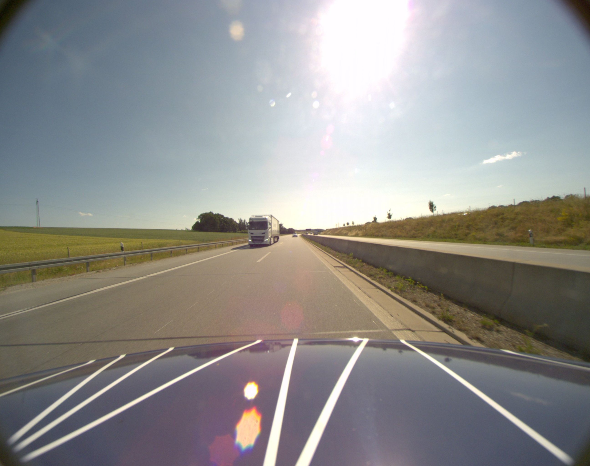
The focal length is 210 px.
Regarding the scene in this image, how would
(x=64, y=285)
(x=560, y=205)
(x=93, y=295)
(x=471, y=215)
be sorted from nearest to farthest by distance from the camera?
(x=93, y=295), (x=64, y=285), (x=560, y=205), (x=471, y=215)

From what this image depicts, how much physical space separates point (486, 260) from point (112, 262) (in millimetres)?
21083

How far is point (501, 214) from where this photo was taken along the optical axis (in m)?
22.3

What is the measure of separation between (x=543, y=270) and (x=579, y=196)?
20712 millimetres

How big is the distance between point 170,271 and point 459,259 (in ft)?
43.6

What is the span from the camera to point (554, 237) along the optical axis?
15.3 metres

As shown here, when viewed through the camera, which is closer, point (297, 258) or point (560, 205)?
point (297, 258)

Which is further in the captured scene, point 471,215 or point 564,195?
point 471,215

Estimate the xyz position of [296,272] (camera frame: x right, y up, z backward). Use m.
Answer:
(0.00, -1.54, -8.55)

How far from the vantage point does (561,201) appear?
59.8 feet

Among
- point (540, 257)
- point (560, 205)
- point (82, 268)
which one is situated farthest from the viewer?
point (560, 205)

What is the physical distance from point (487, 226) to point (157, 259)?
1258 inches

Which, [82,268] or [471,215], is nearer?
[82,268]

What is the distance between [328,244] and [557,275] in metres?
14.6

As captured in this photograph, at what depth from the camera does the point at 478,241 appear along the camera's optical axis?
18.3 m

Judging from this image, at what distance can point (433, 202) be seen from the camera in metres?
44.0

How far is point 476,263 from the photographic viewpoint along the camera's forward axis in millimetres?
8121

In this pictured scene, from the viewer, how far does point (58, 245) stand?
29.6 metres

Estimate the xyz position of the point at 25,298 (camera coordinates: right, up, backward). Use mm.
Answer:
(-7966, -1849, -6098)

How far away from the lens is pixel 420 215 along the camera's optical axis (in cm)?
3879

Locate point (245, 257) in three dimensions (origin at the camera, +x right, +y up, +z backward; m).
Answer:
(-3.57, -1.57, -14.60)

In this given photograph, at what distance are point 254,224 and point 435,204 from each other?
1541 inches

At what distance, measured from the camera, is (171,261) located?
13.8 m
